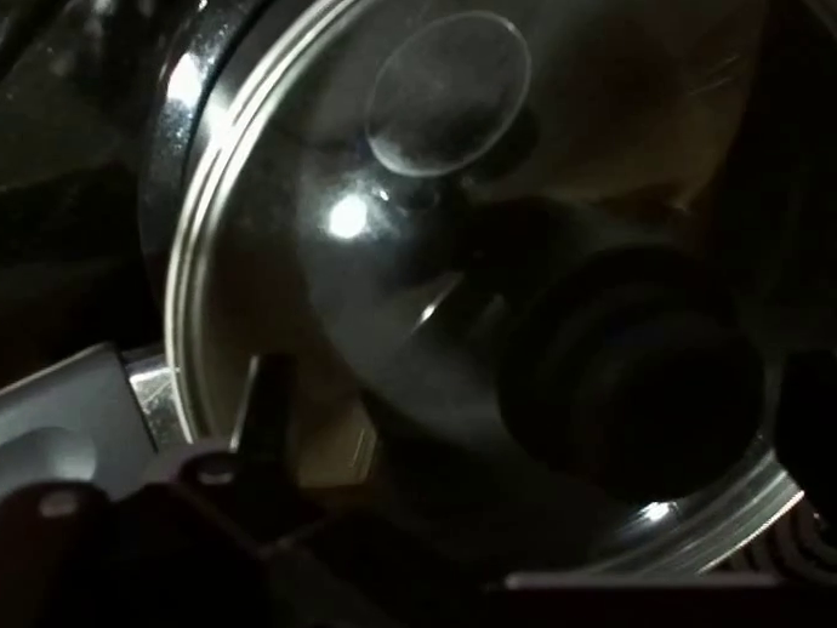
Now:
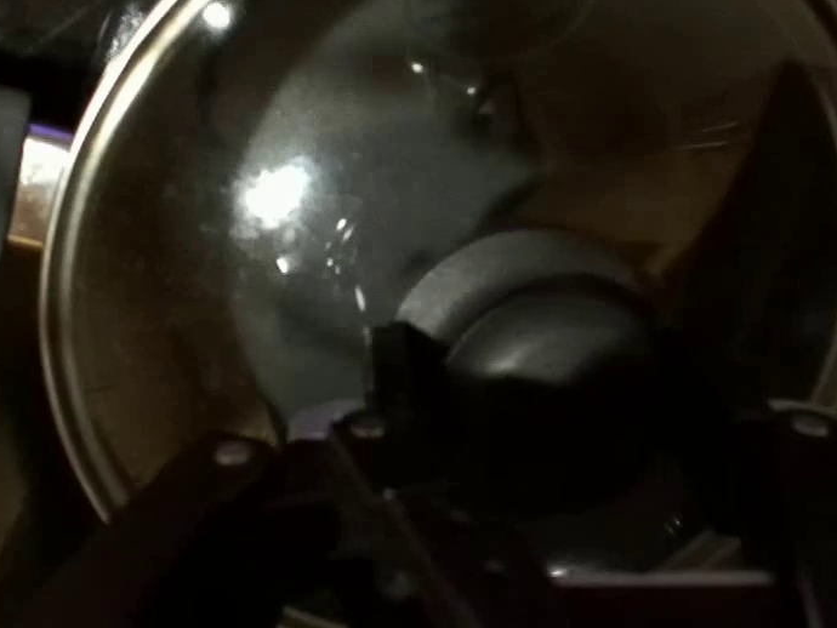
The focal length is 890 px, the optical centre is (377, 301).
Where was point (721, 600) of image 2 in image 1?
on the gripper
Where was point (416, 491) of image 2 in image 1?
on the gripper
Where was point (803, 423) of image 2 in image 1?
on the gripper
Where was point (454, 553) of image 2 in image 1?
on the gripper
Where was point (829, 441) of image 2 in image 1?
on the gripper
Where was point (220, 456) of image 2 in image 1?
on the gripper
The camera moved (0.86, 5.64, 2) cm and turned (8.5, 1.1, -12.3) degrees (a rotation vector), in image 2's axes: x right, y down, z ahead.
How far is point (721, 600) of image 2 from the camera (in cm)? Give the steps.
In image 1: it moves with the camera, so can't triangulate
Estimated depth ≈ 9.4 cm
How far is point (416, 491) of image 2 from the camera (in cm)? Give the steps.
In image 1: it moves with the camera, so can't triangulate
Estimated depth ≈ 10.2 cm
